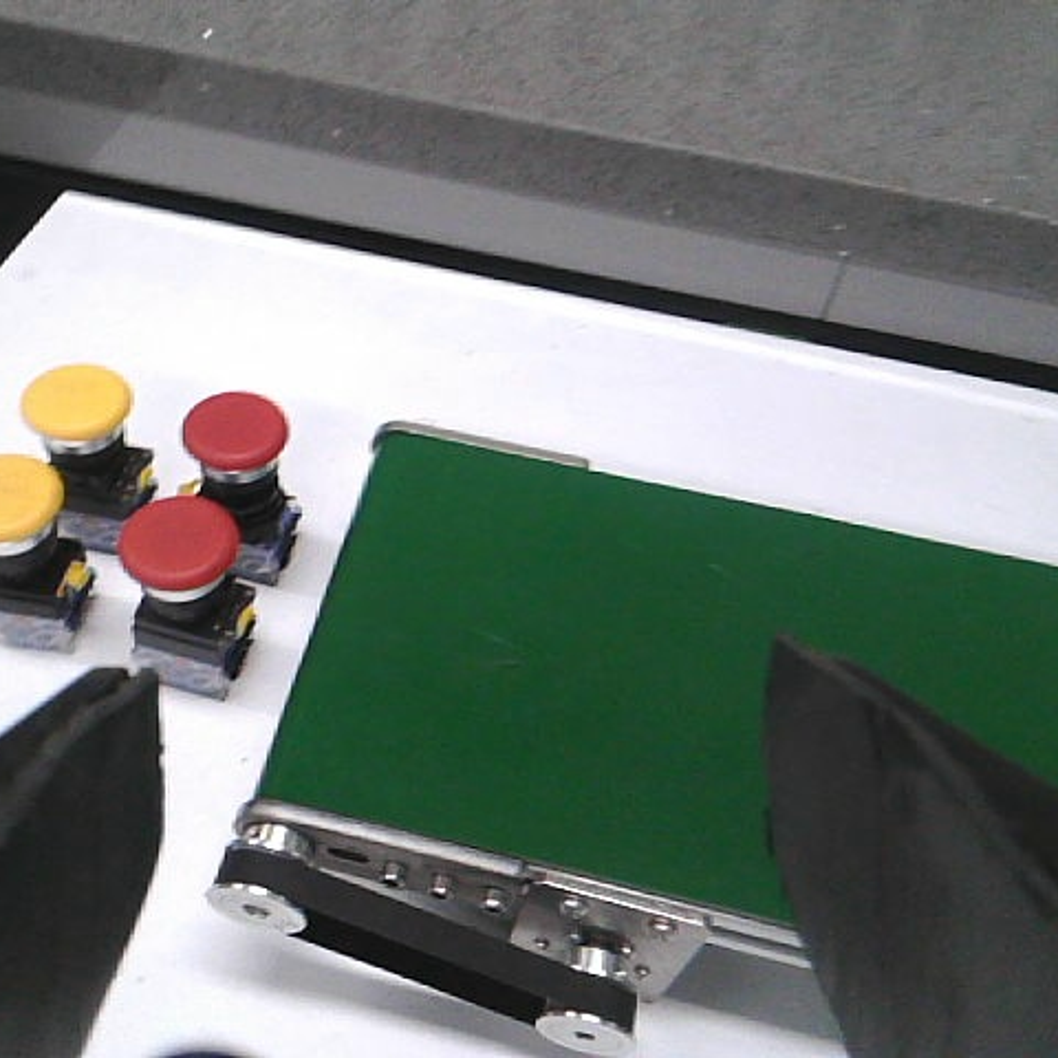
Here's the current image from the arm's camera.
The arm nudges the red button seen at (177, 545) directly toward the yellow button seen at (5, 497). In which image direction does the red button seen at (177, 545) move, right or left? Left
Suppose the image were accidentally flipped horizontally. Would the yellow button seen at (5, 497) then show up to the right or left of the red button seen at (177, 545)? Right
